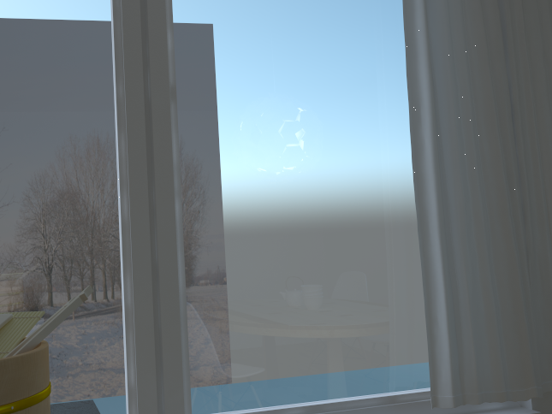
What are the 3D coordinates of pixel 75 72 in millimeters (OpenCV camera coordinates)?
(-675, -454, 2496)

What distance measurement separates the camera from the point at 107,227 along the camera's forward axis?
250cm

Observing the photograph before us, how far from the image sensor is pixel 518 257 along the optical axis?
276 centimetres

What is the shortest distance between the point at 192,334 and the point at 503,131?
1.34m

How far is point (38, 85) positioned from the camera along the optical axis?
2.45 meters

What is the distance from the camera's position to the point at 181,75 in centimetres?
262

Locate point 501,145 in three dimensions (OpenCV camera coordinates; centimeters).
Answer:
(82, -23, 282)

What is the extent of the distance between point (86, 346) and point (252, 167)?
83 cm

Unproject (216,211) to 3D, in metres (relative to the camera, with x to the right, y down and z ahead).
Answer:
(-0.21, 0.02, 2.63)

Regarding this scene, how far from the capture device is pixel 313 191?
276 centimetres

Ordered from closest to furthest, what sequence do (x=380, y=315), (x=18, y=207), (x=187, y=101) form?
(x=18, y=207)
(x=187, y=101)
(x=380, y=315)

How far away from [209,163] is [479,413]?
1347 mm

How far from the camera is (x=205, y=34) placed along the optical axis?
8.72 ft

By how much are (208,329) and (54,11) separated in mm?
1200

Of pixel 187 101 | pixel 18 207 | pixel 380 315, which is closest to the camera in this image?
pixel 18 207

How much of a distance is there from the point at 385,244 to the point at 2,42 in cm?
153

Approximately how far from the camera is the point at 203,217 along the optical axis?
8.58 feet

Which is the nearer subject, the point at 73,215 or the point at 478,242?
the point at 73,215

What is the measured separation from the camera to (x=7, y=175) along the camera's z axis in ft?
7.89

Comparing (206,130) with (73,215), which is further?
(206,130)

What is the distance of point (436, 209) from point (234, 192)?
720mm

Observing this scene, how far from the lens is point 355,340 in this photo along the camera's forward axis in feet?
9.13

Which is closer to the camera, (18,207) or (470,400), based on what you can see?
(18,207)
